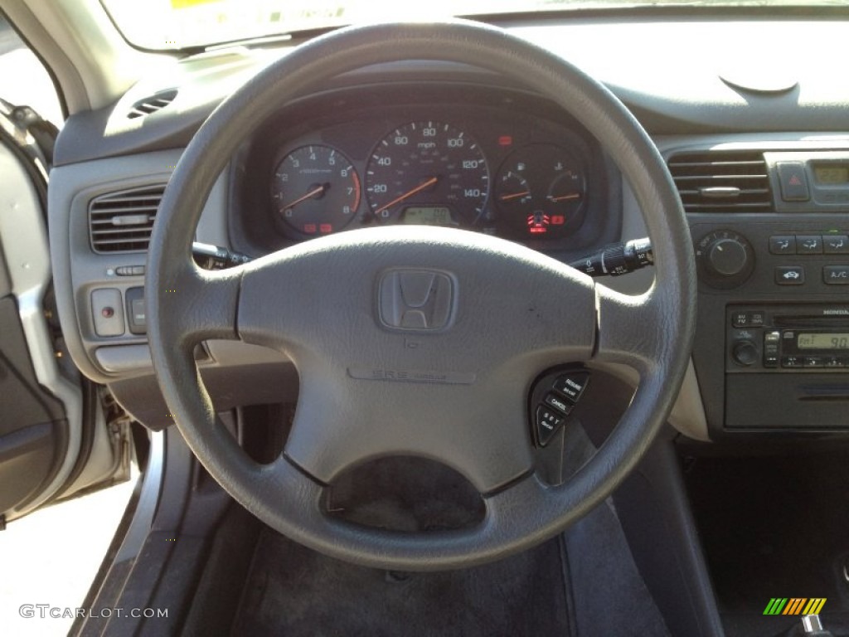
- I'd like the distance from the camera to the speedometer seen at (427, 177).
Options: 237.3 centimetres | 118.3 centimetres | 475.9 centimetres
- 118.3 centimetres
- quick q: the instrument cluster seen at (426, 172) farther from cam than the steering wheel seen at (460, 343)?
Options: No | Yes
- Yes
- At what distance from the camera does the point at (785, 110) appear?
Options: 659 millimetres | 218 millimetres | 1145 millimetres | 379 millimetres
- 1145 millimetres
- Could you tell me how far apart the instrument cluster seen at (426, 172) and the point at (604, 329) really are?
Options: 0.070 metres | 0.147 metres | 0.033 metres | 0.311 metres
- 0.311 metres
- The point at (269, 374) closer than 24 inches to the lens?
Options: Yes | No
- No
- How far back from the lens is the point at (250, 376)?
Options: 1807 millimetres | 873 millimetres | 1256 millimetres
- 1256 millimetres
